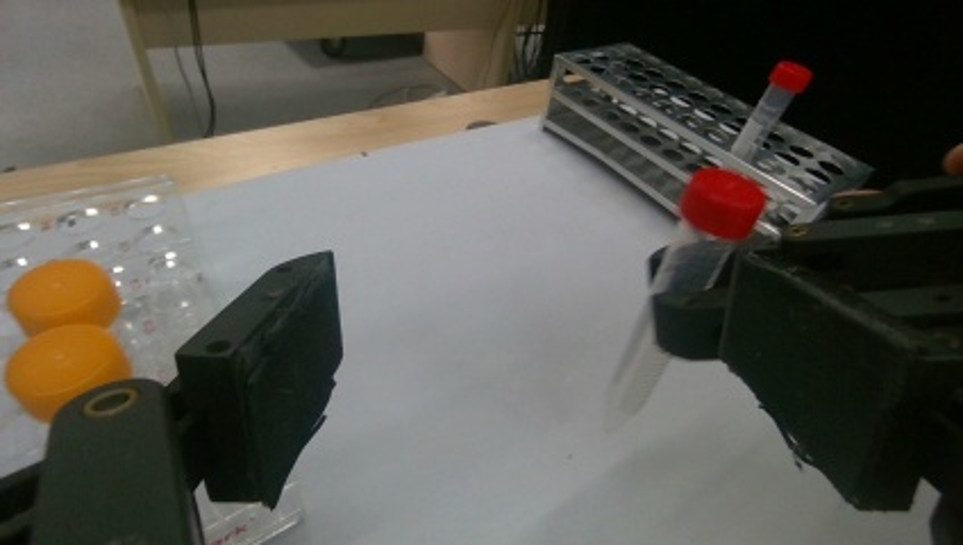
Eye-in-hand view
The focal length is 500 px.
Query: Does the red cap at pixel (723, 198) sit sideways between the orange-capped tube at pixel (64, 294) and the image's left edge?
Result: No.
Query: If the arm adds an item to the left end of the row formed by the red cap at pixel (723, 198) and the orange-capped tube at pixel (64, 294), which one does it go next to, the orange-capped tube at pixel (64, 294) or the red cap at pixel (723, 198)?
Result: The orange-capped tube.
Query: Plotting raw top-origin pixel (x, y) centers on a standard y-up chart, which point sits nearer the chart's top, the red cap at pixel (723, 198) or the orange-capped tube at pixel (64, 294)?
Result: The orange-capped tube.
